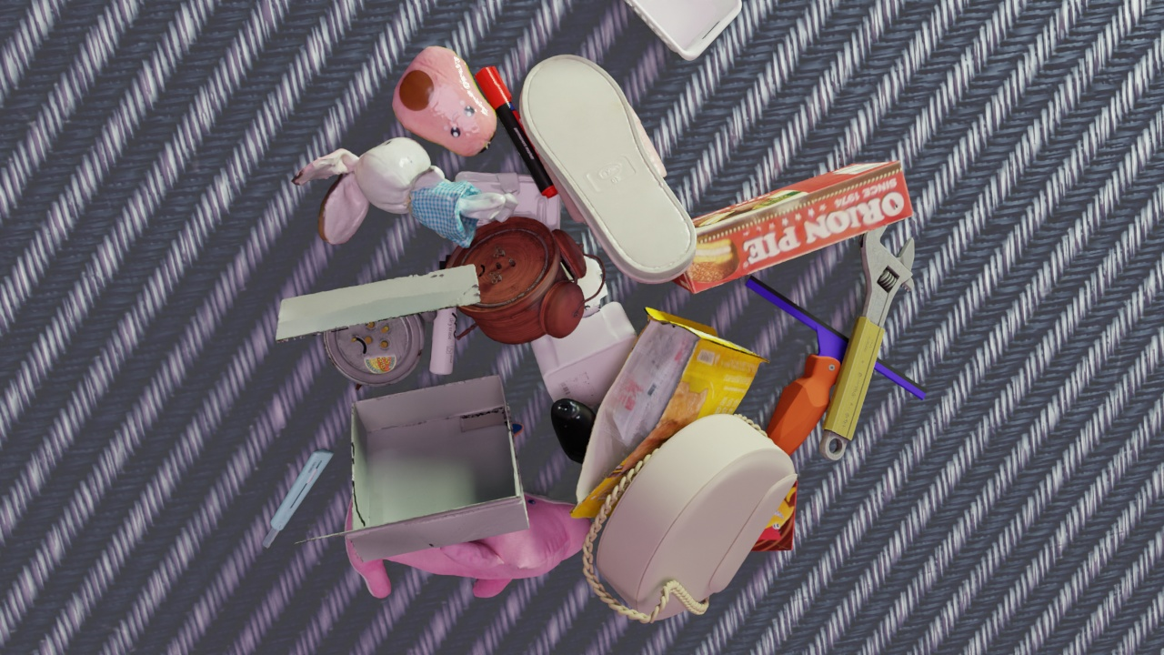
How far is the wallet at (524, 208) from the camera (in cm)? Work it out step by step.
Edges: (462, 171), (555, 229)
True size parallel to the image plane ≈ 11.3 cm
Size in pixels = √((555 - 462)² + (229 - 171)²) = 110 px
Focal length ≈ 830 px
Distance from the camera = focal length × true size / size in pixels = 830 × 11.3 / 110 = 85.3 cm
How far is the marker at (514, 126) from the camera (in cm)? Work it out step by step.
Edges: (482, 67), (553, 196)
True size parallel to the image plane ≈ 14.9 cm
Size in pixels = √((553 - 482)² + (196 - 67)²) = 147 px
Distance from the camera = focal length × true size / size in pixels = 830 × 14.9 / 147 = 84.1 cm
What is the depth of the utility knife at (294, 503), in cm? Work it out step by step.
Edges: (326, 450), (262, 545)
True size parallel to the image plane ≈ 12.4 cm
Size in pixels = √((326 - 262)² + (545 - 450)²) = 115 px
Distance from the camera = focal length × true size / size in pixels = 830 × 12.4 / 115 = 89.5 cm
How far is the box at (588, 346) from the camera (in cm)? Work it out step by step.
Edges: (588, 255), (595, 408)
True size parallel to the image plane ≈ 16.2 cm
Size in pixels = √((595 - 588)² + (408 - 255)²) = 153 px
Distance from the camera = focal length × true size / size in pixels = 830 × 16.2 / 153 = 87.9 cm
